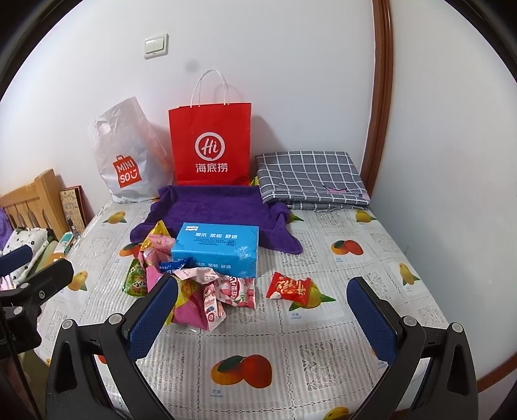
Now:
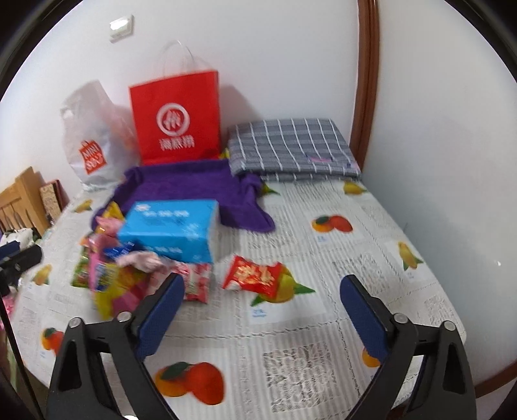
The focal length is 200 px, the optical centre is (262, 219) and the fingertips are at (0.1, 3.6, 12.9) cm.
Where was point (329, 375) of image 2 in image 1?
[347, 361]
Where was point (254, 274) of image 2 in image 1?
[292, 286]
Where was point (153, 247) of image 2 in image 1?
[206, 263]
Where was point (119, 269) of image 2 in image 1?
[181, 282]
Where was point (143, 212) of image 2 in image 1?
[195, 233]
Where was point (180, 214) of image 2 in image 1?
[229, 237]
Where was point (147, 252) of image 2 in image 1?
[205, 268]
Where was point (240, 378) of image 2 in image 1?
[283, 365]
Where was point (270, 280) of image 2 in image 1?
[303, 291]
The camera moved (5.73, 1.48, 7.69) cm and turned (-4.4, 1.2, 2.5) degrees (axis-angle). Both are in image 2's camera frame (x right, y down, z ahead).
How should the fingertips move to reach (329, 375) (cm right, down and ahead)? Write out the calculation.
Same point in image 1: (347, 361)
Lens distortion: too large to triangulate
Estimated depth ≈ 16.3 cm
Right of the camera ≈ 7.5 cm
Down from the camera ≈ 17.4 cm
Offset = (right, down, depth) - fingertips = (7.5, 17.4, 16.3) - (0.1, 3.6, 12.9) = (7.4, 13.8, 3.4) cm
Between the fingers? no
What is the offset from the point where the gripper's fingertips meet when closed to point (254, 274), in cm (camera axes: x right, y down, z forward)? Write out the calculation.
Same point in image 1: (292, 286)
Lens distortion: small
Corrected for the turn = (292, 286) rotated by (4.4, -1.2, -2.5) degrees = (290, 268)
Parallax in x = 290 - 254 = 36 px
Pixels from centre = 290 - 262 = 28 px
Depth = (focal length × move right - pixels from centre × move ahead) / parallax = (200 × 5.73 - 28 × 7.69) / 36 = (1146 - 215.32) / 36 = 930.68 / 36 = 25.9 cm
Right of the camera ≈ -1.1 cm
Down from the camera ≈ 7.3 cm
Offset = (right, down, depth) - fingertips = (-1.1, 7.3, 25.9) - (0.1, 3.6, 12.9) = (-1.2, 3.7, 13.0) cm
Between the fingers? no
